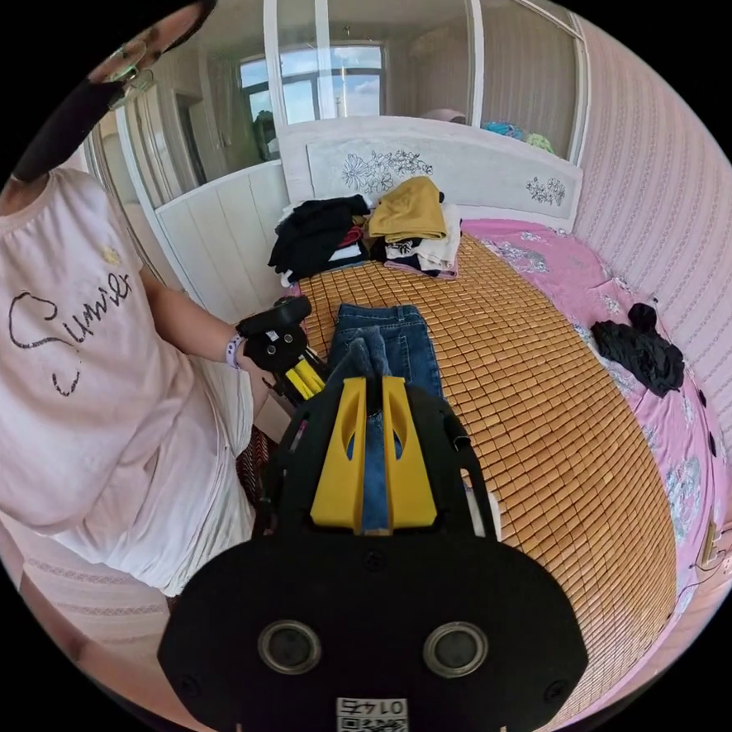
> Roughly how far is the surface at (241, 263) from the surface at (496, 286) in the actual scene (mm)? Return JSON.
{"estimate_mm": 1448}
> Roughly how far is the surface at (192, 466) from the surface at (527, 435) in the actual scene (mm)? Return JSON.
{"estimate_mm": 678}
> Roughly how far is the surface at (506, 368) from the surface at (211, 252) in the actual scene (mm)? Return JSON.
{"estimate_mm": 1665}
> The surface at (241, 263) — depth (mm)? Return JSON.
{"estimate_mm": 1303}
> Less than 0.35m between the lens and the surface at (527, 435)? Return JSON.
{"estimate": false}
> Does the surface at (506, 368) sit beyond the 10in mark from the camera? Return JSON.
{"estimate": true}
